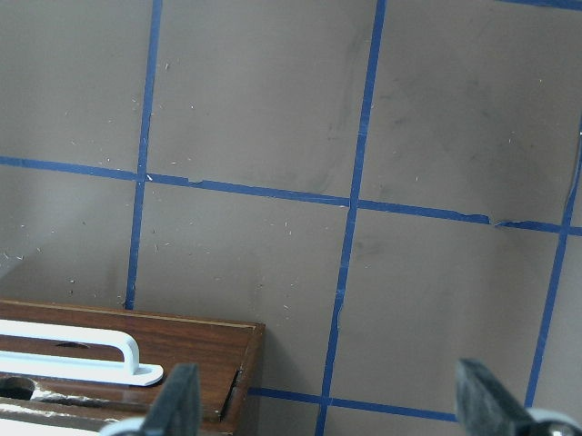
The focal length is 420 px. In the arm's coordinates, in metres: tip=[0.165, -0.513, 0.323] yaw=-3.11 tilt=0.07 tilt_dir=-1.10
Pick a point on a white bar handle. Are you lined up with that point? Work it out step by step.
White bar handle: at (128, 371)
Spot straight below the gripper: (314, 257)
Gap right in the picture ≈ -0.165 m
Gap up in the picture ≈ -0.082 m
Picture right, in the arm's axes = (cos(yaw), sin(yaw)) = (cos(-3.11), sin(-3.11)) = (-1.000, -0.032)
Picture up, in the arm's axes = (-sin(yaw), cos(yaw)) = (0.032, -1.000)
Move = gap right * picture right + gap up * picture up = -0.165 * (-1.000, -0.032) + (-0.082) * (0.032, -1.000) = (0.162, 0.087) m
Target = tip + move = (0.165, -0.513) + (0.162, 0.087) = (0.327, -0.426) m
Length of the move = sqrt(0.162^2 + 0.087^2) = 0.184 m
Lined up (within 0.02 m)? 0.184 >= 0.02, so no
